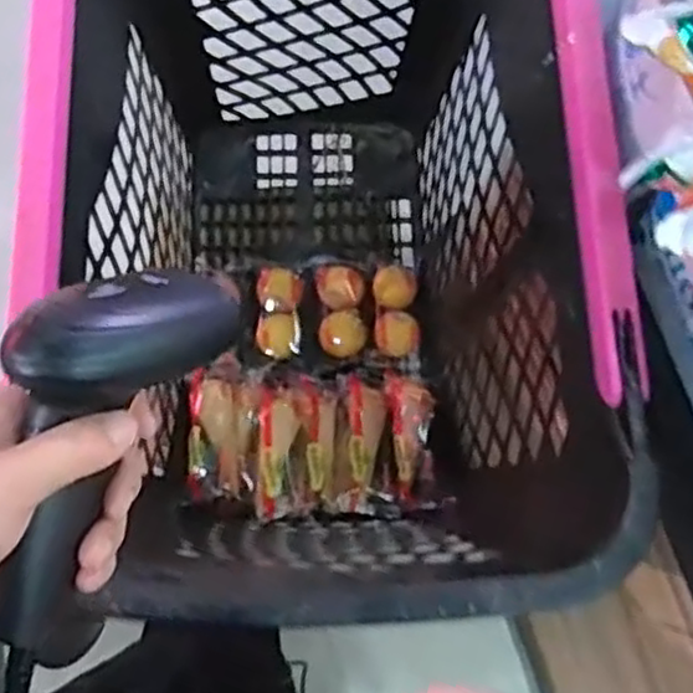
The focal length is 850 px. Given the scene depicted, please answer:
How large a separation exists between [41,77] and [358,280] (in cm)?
49.5

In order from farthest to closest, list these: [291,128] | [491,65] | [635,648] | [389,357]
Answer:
1. [291,128]
2. [389,357]
3. [635,648]
4. [491,65]

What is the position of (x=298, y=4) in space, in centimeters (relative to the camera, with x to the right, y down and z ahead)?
(-4.6, -33.2, 79.9)

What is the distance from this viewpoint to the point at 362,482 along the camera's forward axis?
2.867ft

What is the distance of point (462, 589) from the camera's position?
1.596ft

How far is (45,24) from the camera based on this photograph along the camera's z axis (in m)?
0.53

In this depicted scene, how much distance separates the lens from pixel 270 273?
3.148 ft

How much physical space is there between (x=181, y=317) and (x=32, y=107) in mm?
273

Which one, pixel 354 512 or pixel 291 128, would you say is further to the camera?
pixel 291 128

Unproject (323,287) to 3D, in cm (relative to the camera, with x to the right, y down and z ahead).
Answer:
(-2.7, -6.7, 95.5)

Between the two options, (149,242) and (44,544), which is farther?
(149,242)

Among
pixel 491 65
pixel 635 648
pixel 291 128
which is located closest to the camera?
pixel 491 65

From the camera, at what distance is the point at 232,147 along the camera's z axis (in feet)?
3.25

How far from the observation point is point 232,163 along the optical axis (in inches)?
38.94

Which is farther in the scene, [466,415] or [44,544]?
[466,415]

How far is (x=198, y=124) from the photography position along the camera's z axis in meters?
0.98

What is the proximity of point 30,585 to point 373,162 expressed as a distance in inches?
30.28

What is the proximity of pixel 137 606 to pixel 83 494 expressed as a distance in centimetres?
16.4

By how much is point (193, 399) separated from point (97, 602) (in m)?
0.39

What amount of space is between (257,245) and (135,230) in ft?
1.01

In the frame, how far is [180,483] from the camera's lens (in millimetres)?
854

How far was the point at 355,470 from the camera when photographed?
872 millimetres

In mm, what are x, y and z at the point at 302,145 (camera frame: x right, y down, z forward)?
(-54, -242, 1011)
